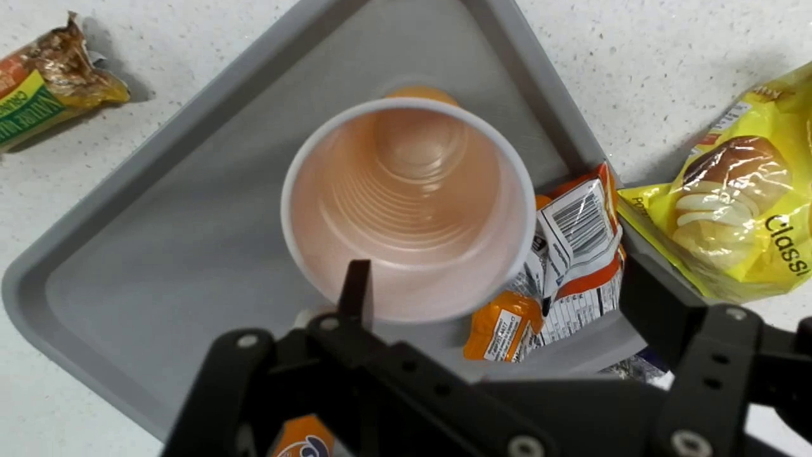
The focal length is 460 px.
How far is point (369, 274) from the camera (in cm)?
14.4
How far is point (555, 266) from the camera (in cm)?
25.2
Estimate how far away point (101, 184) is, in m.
0.288
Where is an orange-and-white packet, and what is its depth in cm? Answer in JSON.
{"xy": [562, 292], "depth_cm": 26.8}
